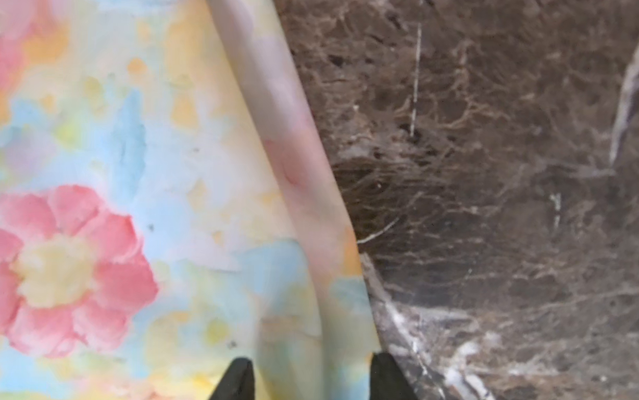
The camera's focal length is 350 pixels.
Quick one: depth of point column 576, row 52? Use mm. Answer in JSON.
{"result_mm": 106}
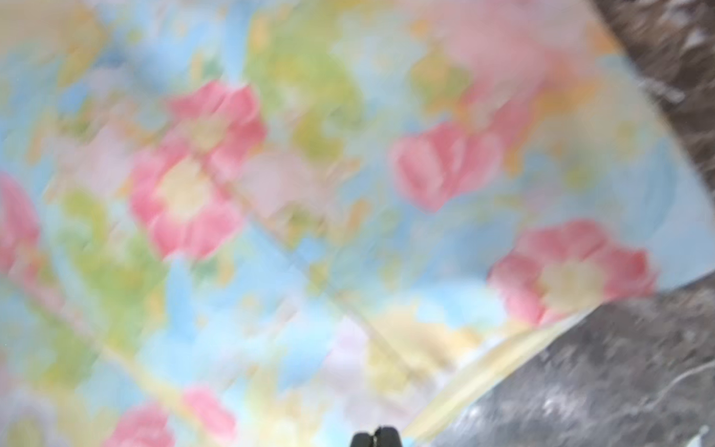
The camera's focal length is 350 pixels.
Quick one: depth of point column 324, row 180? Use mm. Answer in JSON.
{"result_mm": 133}
